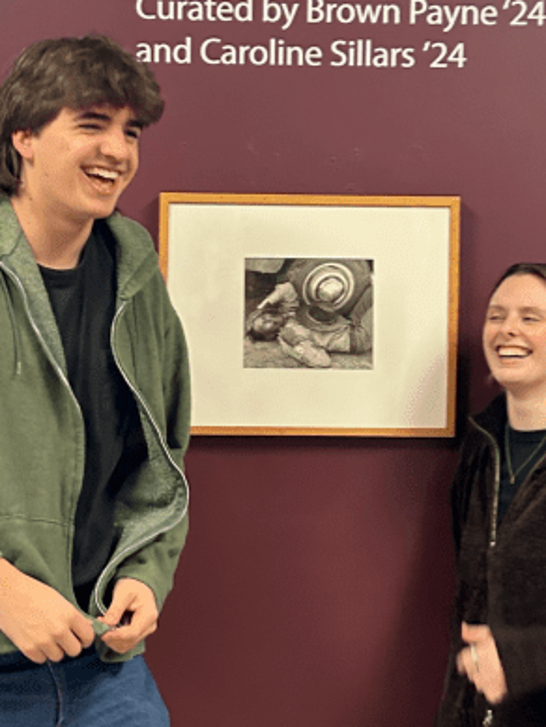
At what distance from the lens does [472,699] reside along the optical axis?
181cm

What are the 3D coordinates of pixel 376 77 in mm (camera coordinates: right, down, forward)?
(231, -636, 2226)

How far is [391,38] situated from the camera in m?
2.23

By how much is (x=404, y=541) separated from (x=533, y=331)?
657 millimetres

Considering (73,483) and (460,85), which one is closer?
(73,483)

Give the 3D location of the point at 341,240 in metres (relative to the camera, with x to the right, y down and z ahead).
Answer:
(0.15, -0.27, 2.21)

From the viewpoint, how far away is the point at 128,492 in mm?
1763

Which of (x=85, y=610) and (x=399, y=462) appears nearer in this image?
(x=85, y=610)

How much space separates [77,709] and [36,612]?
27 centimetres

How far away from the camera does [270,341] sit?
223cm

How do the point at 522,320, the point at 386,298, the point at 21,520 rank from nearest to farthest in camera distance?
the point at 21,520 → the point at 522,320 → the point at 386,298

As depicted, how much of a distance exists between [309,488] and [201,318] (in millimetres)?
450

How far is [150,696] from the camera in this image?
1.78 metres

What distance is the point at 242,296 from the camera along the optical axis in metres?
2.23

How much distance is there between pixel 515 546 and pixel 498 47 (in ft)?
3.72

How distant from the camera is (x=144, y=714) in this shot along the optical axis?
173 cm

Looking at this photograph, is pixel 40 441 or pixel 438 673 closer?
pixel 40 441

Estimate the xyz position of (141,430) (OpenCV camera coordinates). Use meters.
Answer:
(-0.23, 0.12, 1.76)

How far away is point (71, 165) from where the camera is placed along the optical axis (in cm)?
158

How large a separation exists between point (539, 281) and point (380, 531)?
0.71 m

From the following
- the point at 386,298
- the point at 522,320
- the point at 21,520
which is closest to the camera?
the point at 21,520

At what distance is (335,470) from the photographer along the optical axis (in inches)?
88.6

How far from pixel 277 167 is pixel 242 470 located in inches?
26.7
